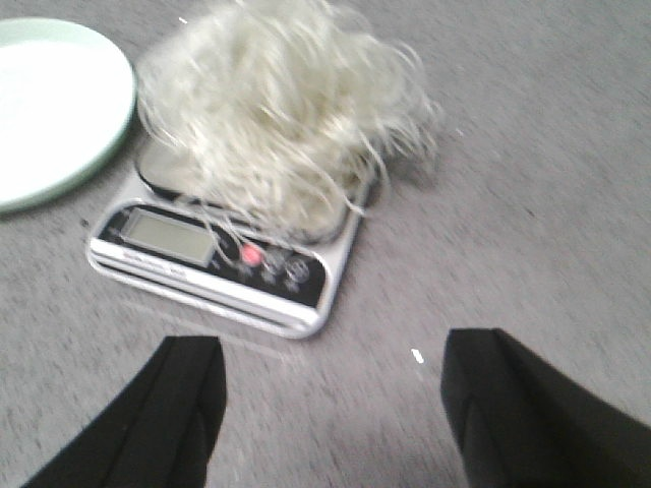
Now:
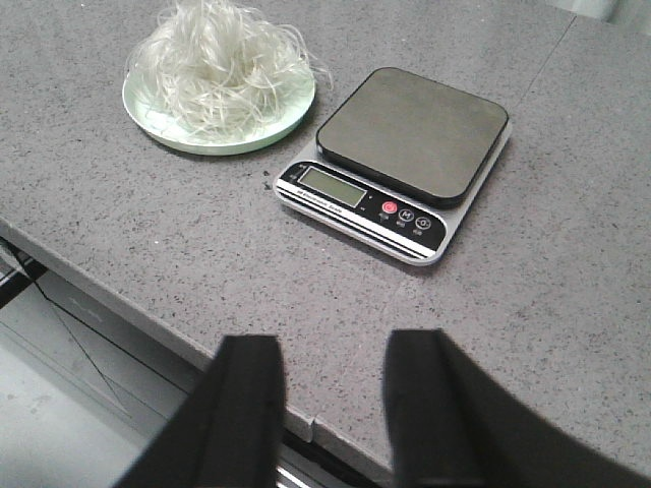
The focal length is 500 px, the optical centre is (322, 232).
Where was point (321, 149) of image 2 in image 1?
[150, 186]
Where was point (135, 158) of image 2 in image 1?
out of view
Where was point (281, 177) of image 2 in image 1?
[98, 235]
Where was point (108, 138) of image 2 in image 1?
out of view
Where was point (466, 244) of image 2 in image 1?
[361, 280]
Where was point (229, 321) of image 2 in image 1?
hidden
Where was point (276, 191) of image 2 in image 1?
[93, 260]
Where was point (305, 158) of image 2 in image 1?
[130, 196]
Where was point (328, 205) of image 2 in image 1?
[166, 269]
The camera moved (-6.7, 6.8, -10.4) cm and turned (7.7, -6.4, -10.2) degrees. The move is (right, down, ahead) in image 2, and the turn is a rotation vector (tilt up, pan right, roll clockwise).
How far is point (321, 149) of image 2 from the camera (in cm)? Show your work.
Match in image 1: (150, 186)
Lens distortion: small
Without the rotation = (150, 186) rotated by (-7.7, 6.4, 10.2) degrees = (216, 230)
Parallax in x = 216 - 321 = -105 px
Pixels from centre = 216 - 322 = -106 px
Depth = (focal length · move right - pixels from centre · move ahead) / parallax = (500 · (-6.7) - (-106) · (-10.4)) / (-105) = (-3350 - 1102.4) / (-105) = -4452.4 / (-105) = 42.4 cm
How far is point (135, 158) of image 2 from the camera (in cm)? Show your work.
Match in image 1: out of view, so can't triangulate
Depth by eye ≈ 45.0 cm
